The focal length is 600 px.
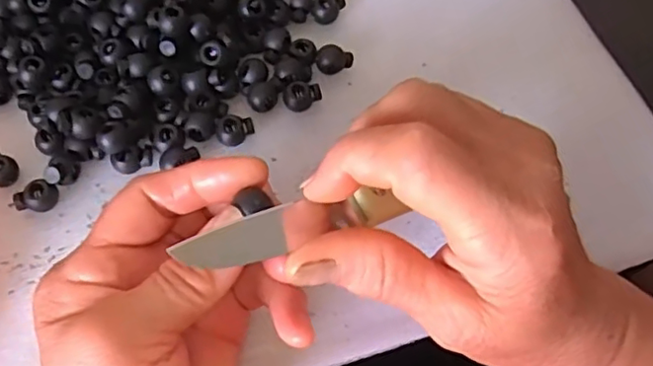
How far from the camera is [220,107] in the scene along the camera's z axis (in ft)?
1.00

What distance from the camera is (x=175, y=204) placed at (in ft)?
0.73

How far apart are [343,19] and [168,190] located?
17.1 centimetres

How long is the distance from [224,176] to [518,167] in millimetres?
101

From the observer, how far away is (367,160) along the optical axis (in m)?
0.19

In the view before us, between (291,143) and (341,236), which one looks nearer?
(341,236)

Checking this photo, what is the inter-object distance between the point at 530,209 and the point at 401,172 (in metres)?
0.04

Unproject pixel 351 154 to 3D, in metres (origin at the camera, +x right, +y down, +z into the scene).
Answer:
(0.008, -0.009, 0.194)

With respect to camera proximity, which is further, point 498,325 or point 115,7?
point 115,7

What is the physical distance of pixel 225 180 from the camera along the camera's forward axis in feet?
0.71

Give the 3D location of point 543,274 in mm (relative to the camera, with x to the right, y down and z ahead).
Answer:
(66, 28, 187)

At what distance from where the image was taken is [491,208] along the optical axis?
18.5cm

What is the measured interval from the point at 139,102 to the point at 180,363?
0.470 ft

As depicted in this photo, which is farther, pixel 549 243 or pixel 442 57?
pixel 442 57

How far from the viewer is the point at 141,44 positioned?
0.30 metres

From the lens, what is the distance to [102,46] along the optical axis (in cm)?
30.6

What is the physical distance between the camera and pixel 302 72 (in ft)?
1.03

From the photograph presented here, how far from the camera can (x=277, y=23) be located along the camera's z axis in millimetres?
333

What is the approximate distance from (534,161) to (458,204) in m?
0.04

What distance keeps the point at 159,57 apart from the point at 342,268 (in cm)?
16.5

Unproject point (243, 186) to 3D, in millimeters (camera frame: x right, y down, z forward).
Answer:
(-30, 1, 217)
